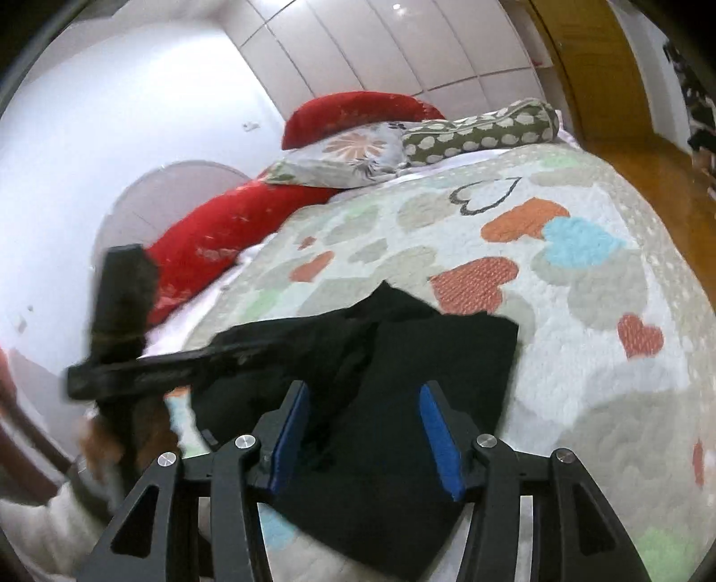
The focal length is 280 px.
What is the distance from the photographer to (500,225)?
290 millimetres

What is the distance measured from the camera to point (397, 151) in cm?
71.0

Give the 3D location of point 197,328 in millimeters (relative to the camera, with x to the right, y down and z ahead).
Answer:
(-365, 24, 542)

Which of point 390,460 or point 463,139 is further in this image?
point 463,139

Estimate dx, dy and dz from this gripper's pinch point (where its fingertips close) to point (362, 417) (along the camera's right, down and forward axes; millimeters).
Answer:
(1, 37, 63)

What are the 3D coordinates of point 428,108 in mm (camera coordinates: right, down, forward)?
(256, -785, 792)

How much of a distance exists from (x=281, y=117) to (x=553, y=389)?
2.77 meters

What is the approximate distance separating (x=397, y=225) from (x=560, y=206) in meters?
0.26

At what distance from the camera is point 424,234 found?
368 mm

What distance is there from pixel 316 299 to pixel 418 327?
197mm

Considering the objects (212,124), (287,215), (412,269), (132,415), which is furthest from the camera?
(212,124)

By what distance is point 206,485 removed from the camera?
61 millimetres

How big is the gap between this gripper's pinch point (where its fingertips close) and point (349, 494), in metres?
0.08

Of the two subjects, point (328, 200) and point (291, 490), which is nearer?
point (291, 490)

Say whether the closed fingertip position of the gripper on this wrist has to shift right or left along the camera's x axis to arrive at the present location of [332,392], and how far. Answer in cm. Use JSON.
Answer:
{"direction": "left", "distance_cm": 2.3}

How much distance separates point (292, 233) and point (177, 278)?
458 mm

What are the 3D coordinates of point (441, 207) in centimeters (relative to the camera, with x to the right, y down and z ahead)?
(12.9, -17.3, 39.8)

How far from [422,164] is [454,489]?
28.46 inches

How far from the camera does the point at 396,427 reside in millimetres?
175

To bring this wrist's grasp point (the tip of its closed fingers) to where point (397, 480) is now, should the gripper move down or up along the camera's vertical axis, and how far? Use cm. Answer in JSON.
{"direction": "down", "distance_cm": 6.3}

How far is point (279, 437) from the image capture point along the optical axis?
0.265 feet

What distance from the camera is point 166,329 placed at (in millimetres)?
776

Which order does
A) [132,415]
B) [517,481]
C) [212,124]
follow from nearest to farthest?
[517,481] < [132,415] < [212,124]

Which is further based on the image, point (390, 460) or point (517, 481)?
point (390, 460)

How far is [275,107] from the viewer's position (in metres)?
1.92

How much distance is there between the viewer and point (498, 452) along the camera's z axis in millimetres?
67

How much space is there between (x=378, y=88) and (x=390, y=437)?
230.8 cm
